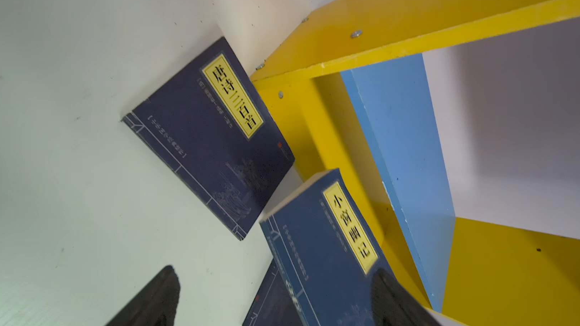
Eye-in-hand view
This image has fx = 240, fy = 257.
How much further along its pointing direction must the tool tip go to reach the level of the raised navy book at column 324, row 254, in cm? Roughly 8.7cm ahead of the tips.
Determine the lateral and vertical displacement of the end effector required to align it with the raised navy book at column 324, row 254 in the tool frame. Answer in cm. The gripper should go 4.6cm to the right and 9.5cm down.
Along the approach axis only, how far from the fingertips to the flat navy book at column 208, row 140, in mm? Approx. 181mm.
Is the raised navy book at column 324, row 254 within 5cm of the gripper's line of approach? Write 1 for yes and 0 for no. 0
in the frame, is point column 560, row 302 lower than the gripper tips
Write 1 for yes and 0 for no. 1.
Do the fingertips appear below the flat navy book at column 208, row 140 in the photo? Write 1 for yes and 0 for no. 1.
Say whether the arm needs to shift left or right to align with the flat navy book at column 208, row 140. Going by the photo, left.
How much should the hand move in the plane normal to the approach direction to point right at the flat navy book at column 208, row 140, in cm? To line the gripper up with the flat navy book at column 208, row 140 in its own frame, it should move 7.4cm to the left and 3.5cm down.
